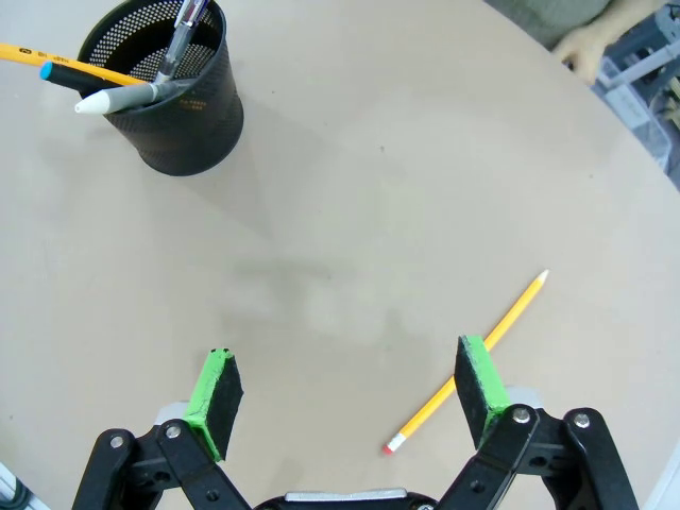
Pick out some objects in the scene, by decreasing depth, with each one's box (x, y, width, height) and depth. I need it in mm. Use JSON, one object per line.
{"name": "clear plastic bin", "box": [592, 57, 81, 115], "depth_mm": 1206}
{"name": "black mesh pen holder", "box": [79, 0, 164, 176], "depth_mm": 189}
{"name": "black pen with blue tip", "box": [40, 62, 80, 35], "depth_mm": 134}
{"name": "gray marker", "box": [74, 80, 120, 35], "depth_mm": 130}

